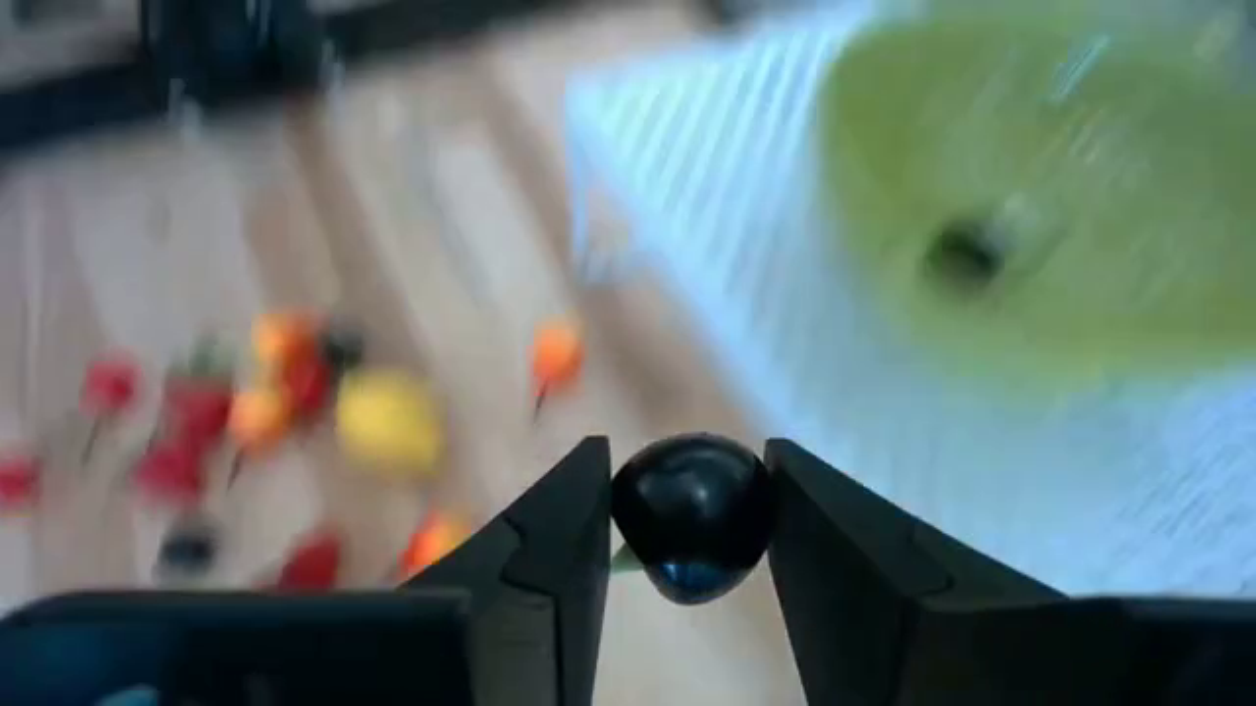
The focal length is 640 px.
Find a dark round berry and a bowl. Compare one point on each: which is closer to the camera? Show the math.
Dark round berry: pixel (685, 514), depth ≈ 9.3 cm
Bowl: pixel (1062, 197), depth ≈ 23.7 cm
Depths: 9.3 < 23.7
Closer: dark round berry
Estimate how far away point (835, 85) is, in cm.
20.6
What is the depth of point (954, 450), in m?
0.21
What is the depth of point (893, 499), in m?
0.20
